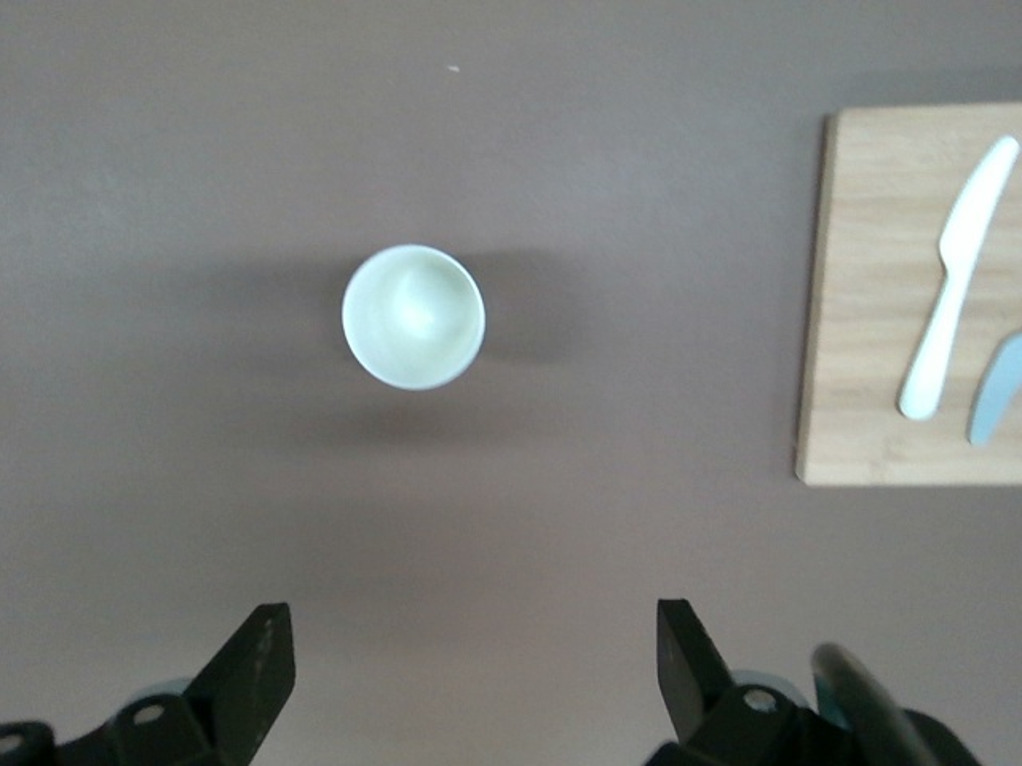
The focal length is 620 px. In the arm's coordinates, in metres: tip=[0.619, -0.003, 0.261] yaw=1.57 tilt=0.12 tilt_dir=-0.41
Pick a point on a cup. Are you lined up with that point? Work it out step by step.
Cup: at (412, 311)
Spot straight below the gripper: (513, 385)
Offset right in the image: about -0.065 m
Offset up in the image: about 0.050 m
Image right, in the arm's axes = (cos(yaw), sin(yaw)) = (cos(1.57), sin(1.57)) = (0.001, 1.000)
Image up, in the arm's axes = (-sin(yaw), cos(yaw)) = (-1.000, 0.001)
Move = offset right * image right + offset up * image up = -0.065 * (0.001, 1.000) + 0.050 * (-1.000, 0.001) = (-0.050, -0.065) m
New position = tip + move = (0.619, -0.003) + (-0.050, -0.065) = (0.569, -0.068) m
Length of the move = sqrt((-0.050)^2 + (-0.065)^2) = 0.082 m
Lined up (within 0.02 m)? 0.082 >= 0.02, so no
